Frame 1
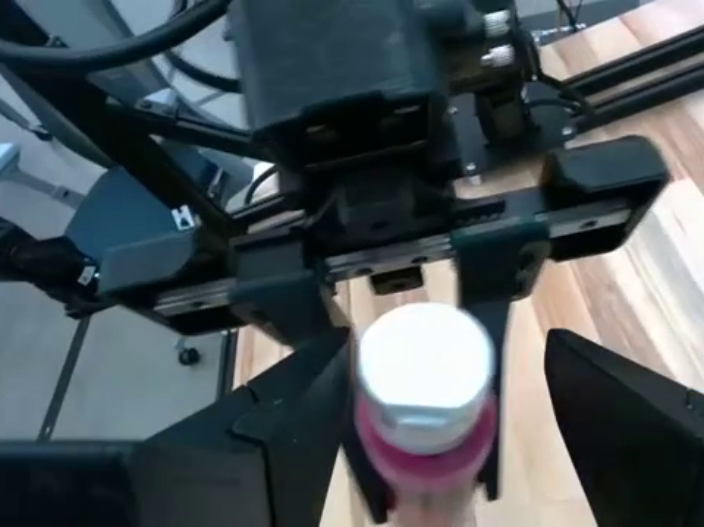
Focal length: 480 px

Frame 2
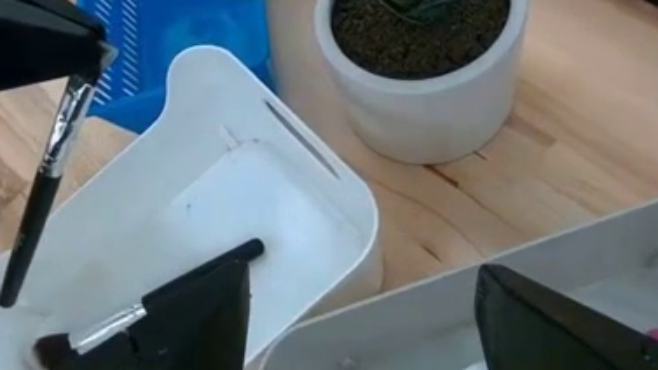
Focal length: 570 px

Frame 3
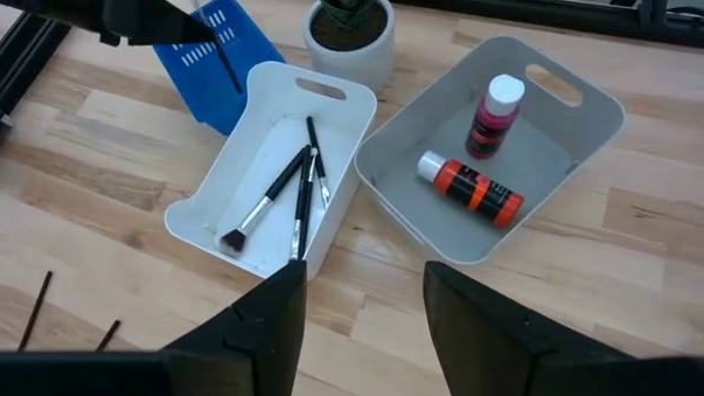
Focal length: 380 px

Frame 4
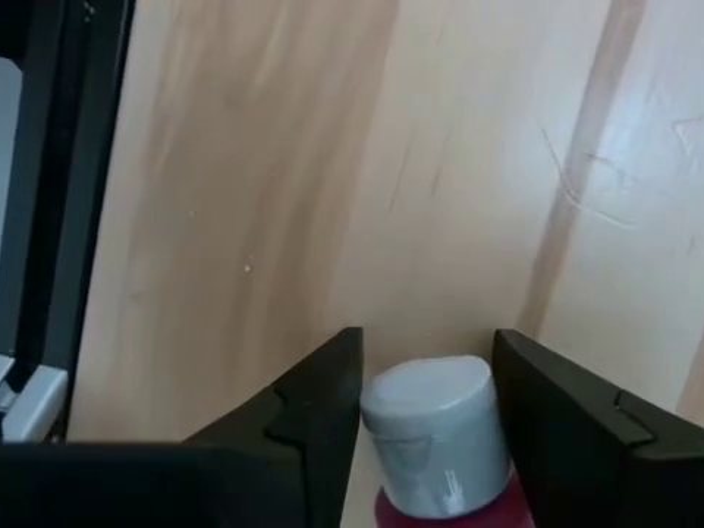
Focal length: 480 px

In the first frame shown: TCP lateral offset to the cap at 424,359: left 0.7cm
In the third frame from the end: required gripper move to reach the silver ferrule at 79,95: left 7.8cm, then up 2.4cm, then forward 6.7cm
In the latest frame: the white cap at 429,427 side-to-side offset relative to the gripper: left 0.3cm
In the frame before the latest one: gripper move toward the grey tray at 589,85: right 20.5cm, then up 4.4cm, then forward 23.6cm
